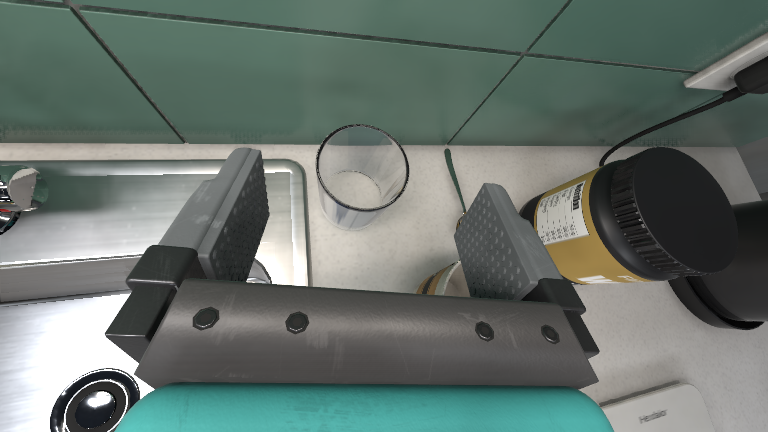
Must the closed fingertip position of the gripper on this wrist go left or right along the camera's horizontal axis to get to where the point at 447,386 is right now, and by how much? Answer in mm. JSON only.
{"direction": "right", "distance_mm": 19}

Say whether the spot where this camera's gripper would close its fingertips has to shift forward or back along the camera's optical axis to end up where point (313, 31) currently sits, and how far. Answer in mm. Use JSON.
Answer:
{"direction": "forward", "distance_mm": 59}

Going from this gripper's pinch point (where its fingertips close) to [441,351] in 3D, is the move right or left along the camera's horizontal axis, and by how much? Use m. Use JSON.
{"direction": "right", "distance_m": 0.018}

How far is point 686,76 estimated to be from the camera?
0.944ft

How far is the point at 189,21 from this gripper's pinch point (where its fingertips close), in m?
0.164

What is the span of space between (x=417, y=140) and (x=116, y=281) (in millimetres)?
402

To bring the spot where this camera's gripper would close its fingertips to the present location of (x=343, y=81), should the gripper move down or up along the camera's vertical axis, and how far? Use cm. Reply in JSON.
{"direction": "up", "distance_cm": 10.5}

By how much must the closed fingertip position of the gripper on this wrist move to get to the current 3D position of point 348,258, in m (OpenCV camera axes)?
(-0.033, 0.054, 0.171)

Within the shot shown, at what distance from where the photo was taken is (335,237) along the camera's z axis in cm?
30.5

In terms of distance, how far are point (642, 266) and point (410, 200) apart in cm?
22.3

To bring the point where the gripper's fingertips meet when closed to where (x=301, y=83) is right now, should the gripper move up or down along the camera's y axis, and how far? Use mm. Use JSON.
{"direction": "up", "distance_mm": 102}

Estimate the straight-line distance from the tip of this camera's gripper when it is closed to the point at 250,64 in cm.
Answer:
15.9

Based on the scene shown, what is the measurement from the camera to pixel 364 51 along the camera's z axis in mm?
208

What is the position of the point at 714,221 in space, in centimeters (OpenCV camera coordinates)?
(28.3, 0.5, 23.9)

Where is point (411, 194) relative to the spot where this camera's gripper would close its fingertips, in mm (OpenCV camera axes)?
(39, -18, 209)

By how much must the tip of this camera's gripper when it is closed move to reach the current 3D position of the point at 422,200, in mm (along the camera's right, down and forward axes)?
(52, -11, 211)

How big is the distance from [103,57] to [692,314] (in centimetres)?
69.5

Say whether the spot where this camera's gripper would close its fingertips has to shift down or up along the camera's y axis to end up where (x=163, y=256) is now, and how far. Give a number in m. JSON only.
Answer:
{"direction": "down", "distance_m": 0.018}

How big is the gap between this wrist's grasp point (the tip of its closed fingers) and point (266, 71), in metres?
0.158

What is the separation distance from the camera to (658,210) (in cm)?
22.7
